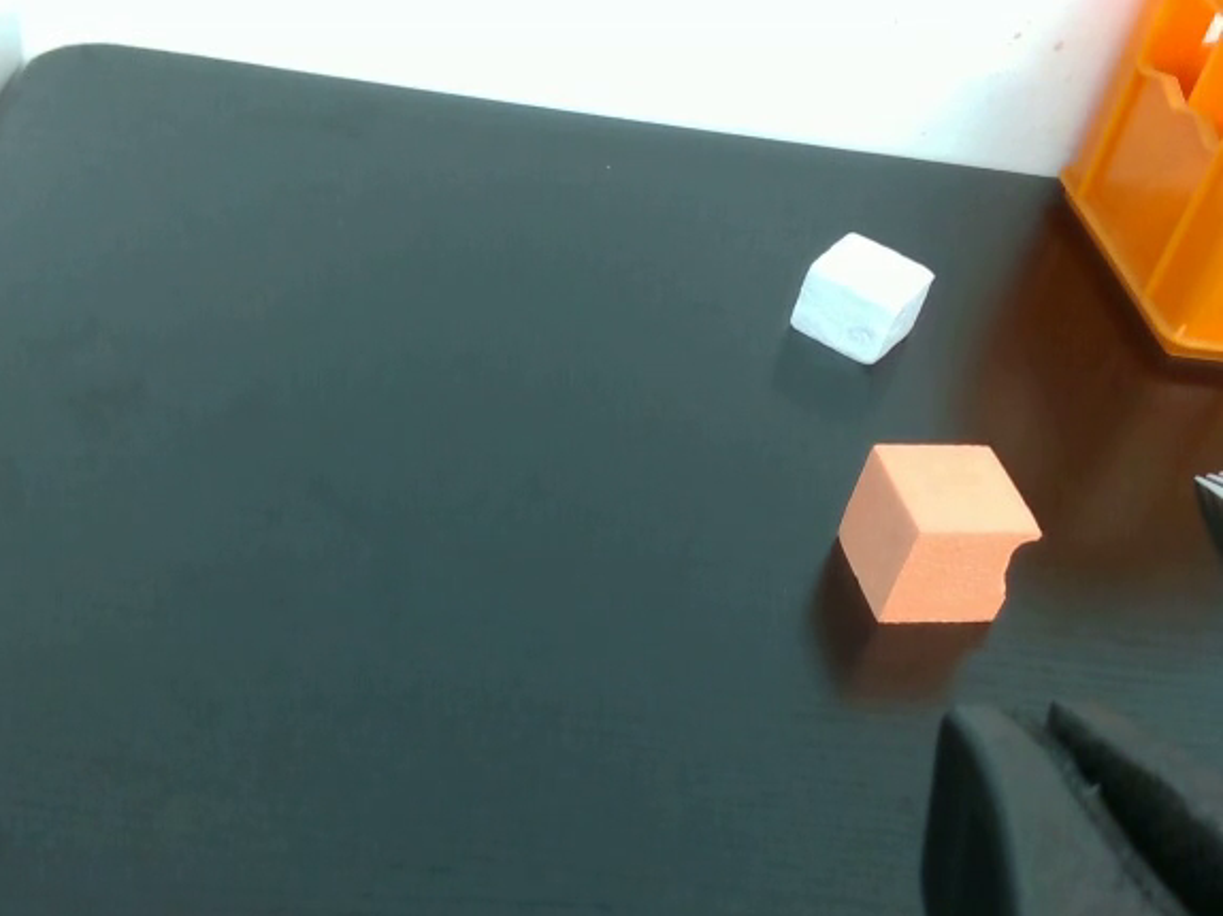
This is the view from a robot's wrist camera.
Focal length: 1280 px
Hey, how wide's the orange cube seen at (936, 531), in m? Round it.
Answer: 0.06m
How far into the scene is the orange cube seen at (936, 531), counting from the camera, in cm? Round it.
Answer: 35cm
